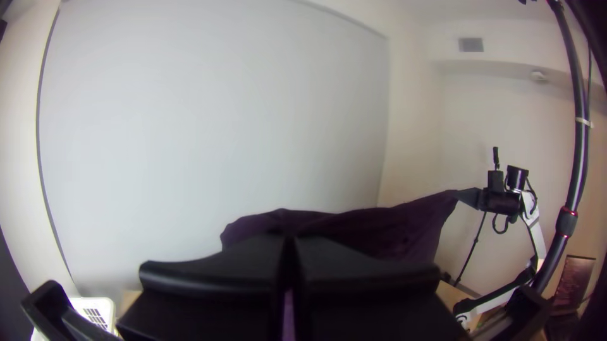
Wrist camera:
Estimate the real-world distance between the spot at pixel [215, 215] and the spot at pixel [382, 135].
It comes to 101.9 cm.

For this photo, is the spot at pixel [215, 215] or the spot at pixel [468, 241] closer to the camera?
Going with the spot at pixel [215, 215].

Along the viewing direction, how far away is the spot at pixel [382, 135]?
121.3 cm or so.

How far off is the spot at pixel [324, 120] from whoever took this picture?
Somewhere near 101.1 cm.

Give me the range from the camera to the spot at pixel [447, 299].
Estimated at 57.6 cm.

